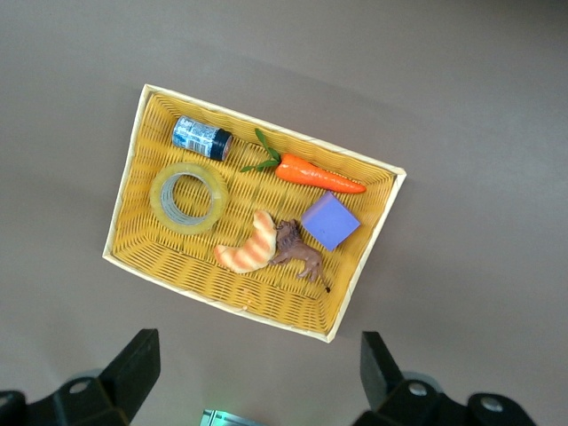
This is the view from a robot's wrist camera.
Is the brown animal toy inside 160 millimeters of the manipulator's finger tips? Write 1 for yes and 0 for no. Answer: 0
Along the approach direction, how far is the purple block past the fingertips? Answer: around 354 millimeters
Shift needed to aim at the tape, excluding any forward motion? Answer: left by 171 millimeters, up by 17 millimeters
